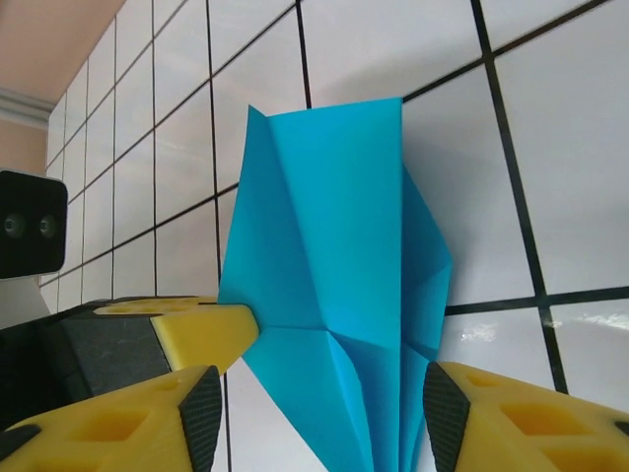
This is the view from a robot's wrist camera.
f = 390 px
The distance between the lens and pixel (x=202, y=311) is 6 in.
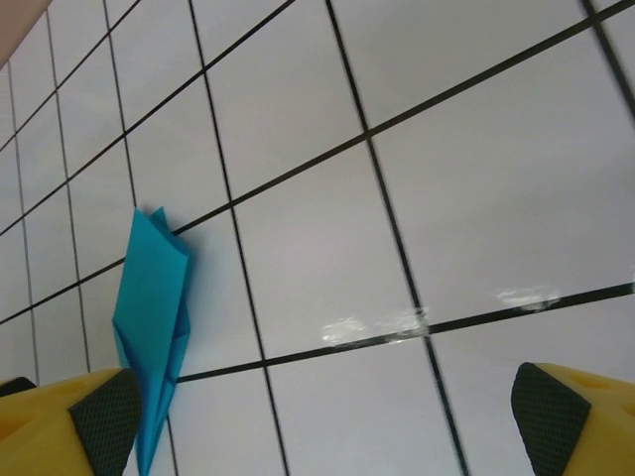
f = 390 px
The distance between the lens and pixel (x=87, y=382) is 3 in.
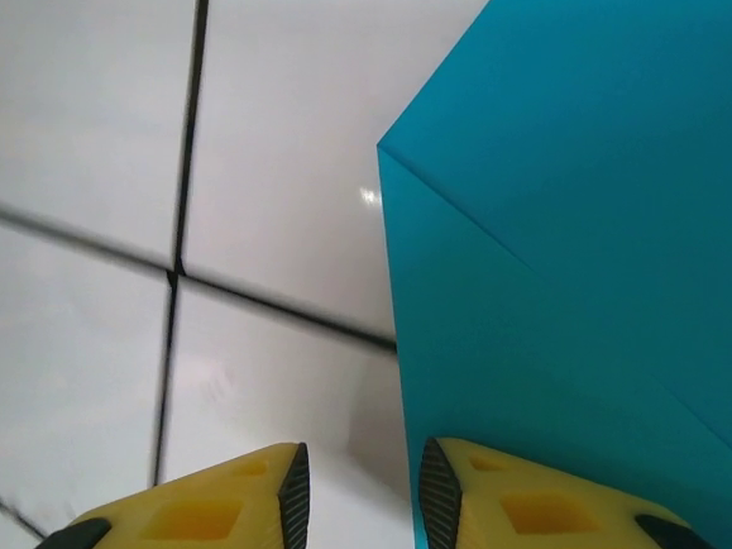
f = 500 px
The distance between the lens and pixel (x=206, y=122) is 4 in.
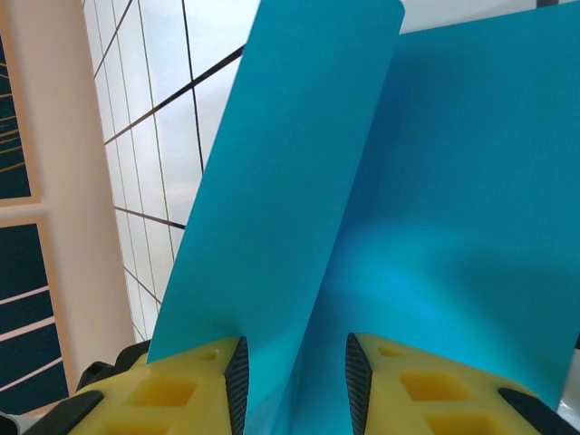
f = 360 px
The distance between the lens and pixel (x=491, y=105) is 3 in.
